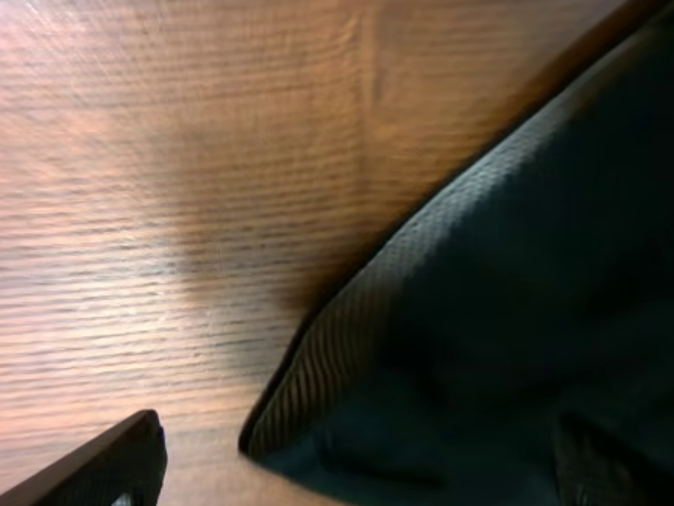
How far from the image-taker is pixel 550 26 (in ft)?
0.28

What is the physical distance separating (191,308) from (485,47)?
8.2 centimetres

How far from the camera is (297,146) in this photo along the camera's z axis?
0.310ft

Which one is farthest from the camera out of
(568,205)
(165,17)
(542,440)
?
(542,440)

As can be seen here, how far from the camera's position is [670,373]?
5.13 inches

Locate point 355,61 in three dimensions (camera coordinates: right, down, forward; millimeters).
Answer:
(3, -34, 87)

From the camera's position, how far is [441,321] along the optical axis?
0.12 m

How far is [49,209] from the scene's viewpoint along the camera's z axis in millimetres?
98

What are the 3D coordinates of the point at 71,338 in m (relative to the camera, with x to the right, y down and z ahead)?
(-0.061, 0.020, 0.115)

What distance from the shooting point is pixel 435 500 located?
0.15 metres

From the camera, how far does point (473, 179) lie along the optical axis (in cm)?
9.9

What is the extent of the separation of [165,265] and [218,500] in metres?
0.09

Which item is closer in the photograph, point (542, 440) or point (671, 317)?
point (671, 317)

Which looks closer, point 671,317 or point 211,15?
point 211,15

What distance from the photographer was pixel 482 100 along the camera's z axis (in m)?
0.09

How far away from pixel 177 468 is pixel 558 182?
12.9cm

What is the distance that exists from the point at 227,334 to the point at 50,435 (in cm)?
5.9

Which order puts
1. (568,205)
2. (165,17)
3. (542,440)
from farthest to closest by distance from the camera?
(542,440), (568,205), (165,17)

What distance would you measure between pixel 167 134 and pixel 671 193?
10.4 cm

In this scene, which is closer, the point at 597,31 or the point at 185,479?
the point at 597,31

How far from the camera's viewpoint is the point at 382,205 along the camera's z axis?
0.10m

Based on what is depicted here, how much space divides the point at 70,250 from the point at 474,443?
4.52 inches

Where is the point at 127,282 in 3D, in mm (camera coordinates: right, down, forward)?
(-45, 6, 108)
